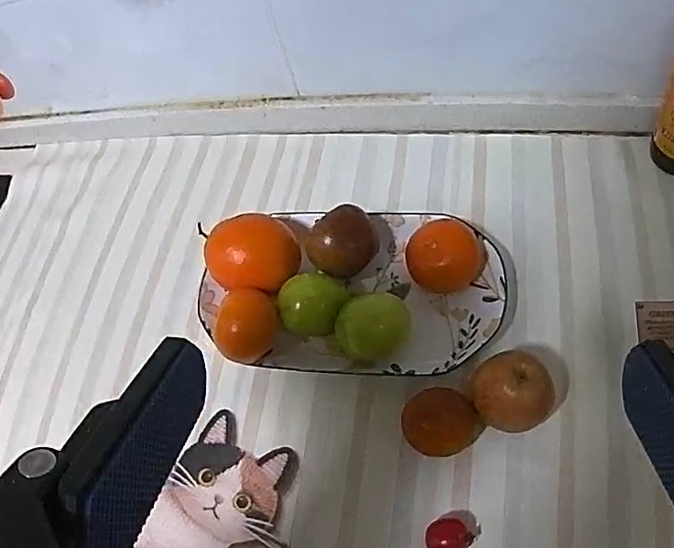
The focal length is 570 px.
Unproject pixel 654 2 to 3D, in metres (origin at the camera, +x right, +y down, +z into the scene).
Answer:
(0.281, -0.237, 0.406)

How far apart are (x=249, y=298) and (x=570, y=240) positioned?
294 millimetres

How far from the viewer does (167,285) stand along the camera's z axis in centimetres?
56.7

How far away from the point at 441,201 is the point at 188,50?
315 millimetres

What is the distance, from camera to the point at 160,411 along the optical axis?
99 millimetres

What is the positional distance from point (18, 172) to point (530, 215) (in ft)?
2.23

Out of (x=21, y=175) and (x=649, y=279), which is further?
(x=21, y=175)

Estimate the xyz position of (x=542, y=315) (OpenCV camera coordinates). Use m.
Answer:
(0.175, 0.039, 0.466)

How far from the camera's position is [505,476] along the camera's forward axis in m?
0.41

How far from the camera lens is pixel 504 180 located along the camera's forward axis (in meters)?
0.54

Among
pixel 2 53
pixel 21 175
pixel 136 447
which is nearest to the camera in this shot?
pixel 136 447

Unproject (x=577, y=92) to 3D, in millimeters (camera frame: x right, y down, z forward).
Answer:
(246, -183, 523)

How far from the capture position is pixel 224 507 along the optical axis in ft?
1.45

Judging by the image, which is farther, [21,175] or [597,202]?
[21,175]

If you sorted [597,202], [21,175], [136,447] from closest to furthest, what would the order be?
[136,447] < [597,202] < [21,175]

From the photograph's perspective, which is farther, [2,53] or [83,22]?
[2,53]

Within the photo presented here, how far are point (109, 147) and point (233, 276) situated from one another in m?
0.35

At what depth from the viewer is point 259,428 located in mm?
471

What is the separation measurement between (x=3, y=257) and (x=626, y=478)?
0.72m

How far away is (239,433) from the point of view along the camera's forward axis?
1.548ft

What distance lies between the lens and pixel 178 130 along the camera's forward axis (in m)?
0.67

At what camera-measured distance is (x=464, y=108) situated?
560 millimetres

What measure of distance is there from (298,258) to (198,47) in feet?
0.85
